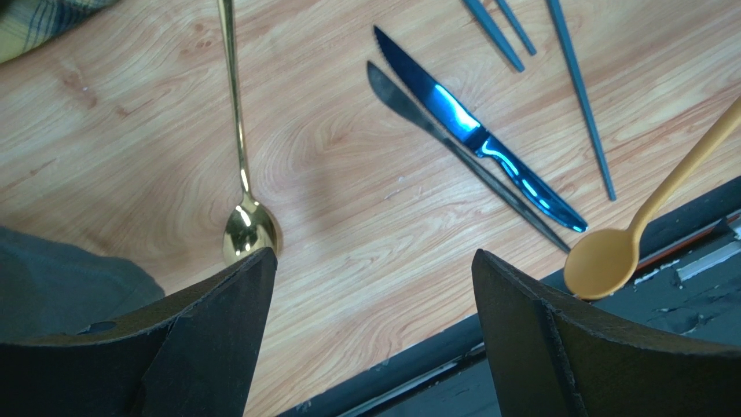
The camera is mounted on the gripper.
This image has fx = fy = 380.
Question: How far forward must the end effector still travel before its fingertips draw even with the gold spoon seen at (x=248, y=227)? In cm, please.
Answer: 8.2 cm.

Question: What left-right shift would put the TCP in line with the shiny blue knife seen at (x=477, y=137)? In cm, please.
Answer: 7.3 cm to the right.

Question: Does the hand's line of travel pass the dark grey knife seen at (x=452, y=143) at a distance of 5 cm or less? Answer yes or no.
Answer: No.

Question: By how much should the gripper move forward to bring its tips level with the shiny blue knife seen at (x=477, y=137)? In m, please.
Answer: 0.135 m.

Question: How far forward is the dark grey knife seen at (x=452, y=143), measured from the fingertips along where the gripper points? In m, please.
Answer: 0.132 m.

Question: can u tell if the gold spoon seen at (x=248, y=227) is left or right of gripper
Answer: Left.

